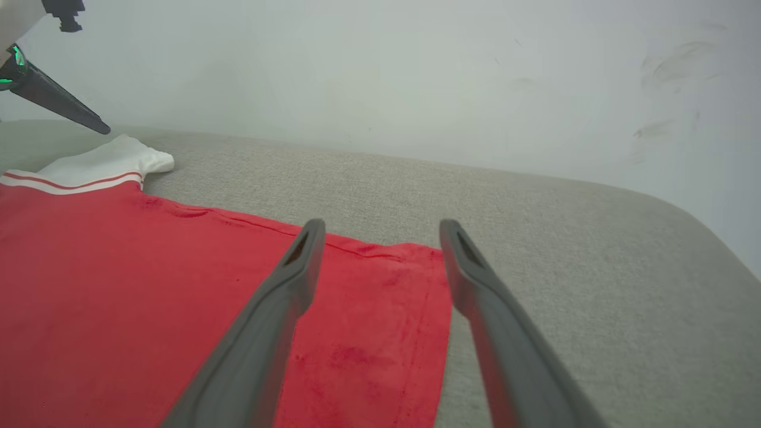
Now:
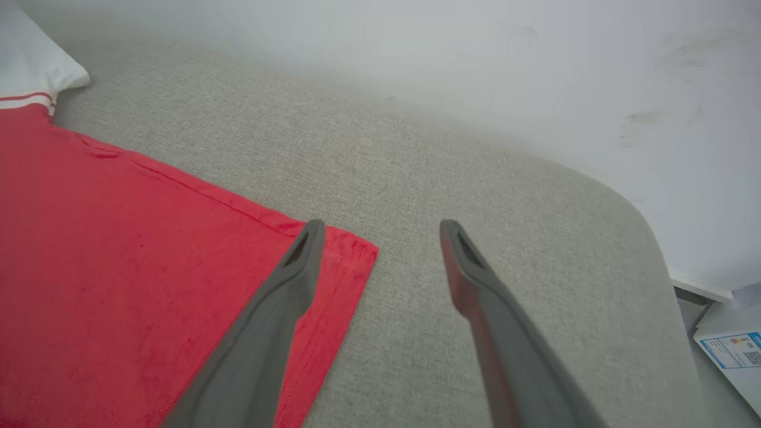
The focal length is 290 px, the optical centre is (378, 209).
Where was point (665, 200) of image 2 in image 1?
[698, 206]
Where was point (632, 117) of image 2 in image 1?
[638, 134]
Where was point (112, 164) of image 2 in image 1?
[199, 221]
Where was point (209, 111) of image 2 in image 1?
[274, 175]
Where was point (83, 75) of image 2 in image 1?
[170, 161]
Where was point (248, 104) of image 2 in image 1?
[305, 168]
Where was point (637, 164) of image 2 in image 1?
[658, 176]
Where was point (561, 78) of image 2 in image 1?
[562, 113]
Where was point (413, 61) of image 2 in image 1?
[429, 125]
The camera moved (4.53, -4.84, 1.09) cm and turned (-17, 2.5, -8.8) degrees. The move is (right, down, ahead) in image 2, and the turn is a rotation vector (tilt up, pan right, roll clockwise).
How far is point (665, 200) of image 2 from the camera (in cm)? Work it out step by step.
Match in image 1: (698, 206)
Lens distortion: too large to triangulate
Depth: about 46.9 cm
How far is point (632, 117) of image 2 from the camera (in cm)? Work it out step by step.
Match in image 1: (638, 134)
Lens distortion: too large to triangulate
Depth: about 39.0 cm
